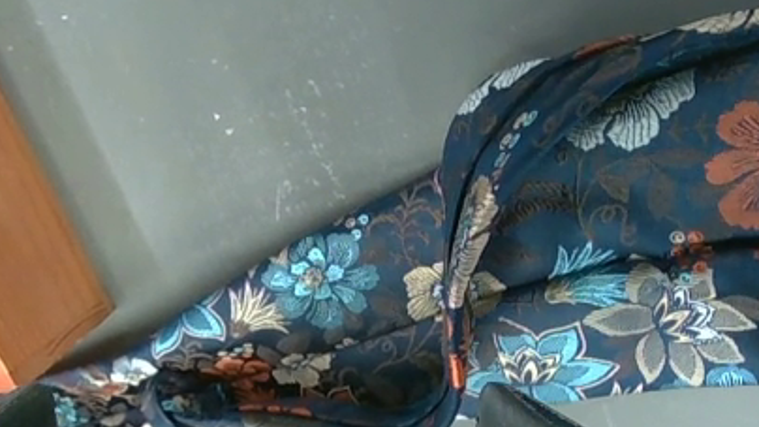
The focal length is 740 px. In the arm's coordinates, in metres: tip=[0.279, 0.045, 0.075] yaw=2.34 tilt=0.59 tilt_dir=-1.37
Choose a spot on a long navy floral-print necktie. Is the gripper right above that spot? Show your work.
Long navy floral-print necktie: pixel (649, 211)
Spot straight below the gripper: (374, 277)
Error right in the image ≈ 0.058 m
Error up in the image ≈ 0.034 m
Image right, in the arm's axes = (cos(yaw), sin(yaw)) = (cos(2.34), sin(2.34)) = (-0.696, 0.718)
Image up, in the arm's axes = (-sin(yaw), cos(yaw)) = (-0.718, -0.696)
Move = error right × image right + error up × image up = 0.058 × (-0.696, 0.718) + 0.034 × (-0.718, -0.696) = (-0.065, 0.018) m
Goal = tip + move = (0.279, 0.045) + (-0.065, 0.018) = (0.214, 0.063) m
Distance to move = √((-0.065)² + 0.018²) = 0.067 m
Lined up (within 0.02 m)? 0.067 ≥ 0.02, so no
